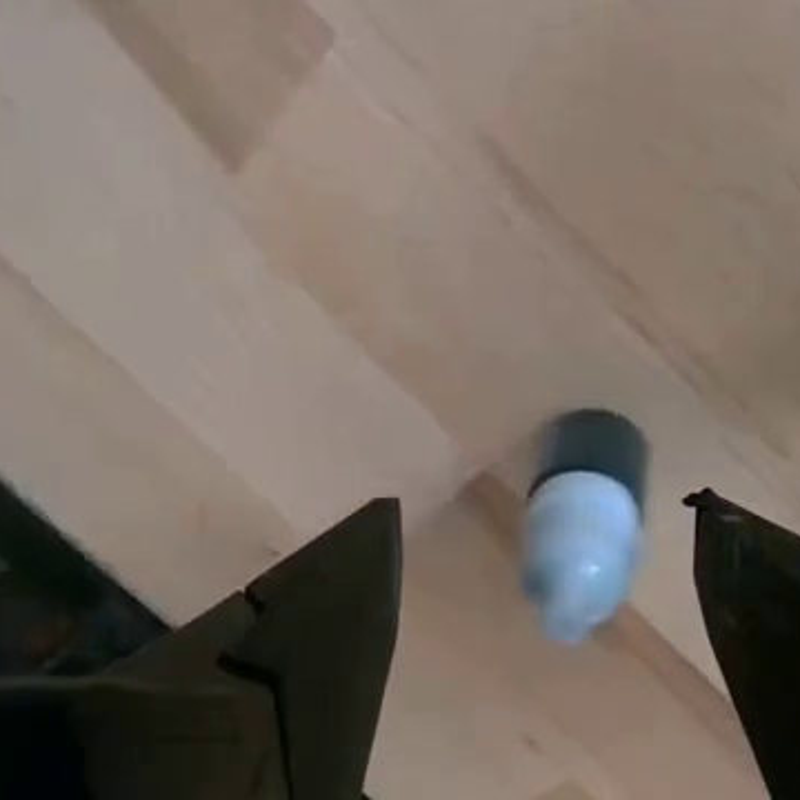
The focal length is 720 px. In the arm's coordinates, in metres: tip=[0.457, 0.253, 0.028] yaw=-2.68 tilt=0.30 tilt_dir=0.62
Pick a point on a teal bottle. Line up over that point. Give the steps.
Teal bottle: at (581, 523)
Going straight down, the gripper lands at: (557, 524)
Offset right in the image ≈ 0.004 m
Offset up in the image ≈ 0.004 m
Image right, in the arm's axes = (cos(yaw), sin(yaw)) = (cos(-2.68), sin(-2.68)) = (-0.895, -0.445)
Image up, in the arm's axes = (-sin(yaw), cos(yaw)) = (0.445, -0.895)
Move = offset right · image right + offset up · image up = 0.004 · (-0.895, -0.445) + 0.004 · (0.445, -0.895) = (-0.002, -0.005) m
New position = tip + move = (0.457, 0.253) + (-0.002, -0.005) = (0.455, 0.248) m
Distance to move = √((-0.002)² + (-0.005)²) = 0.005 m
Lined up already (within 0.02 m)? 0.005 < 0.02, so yes
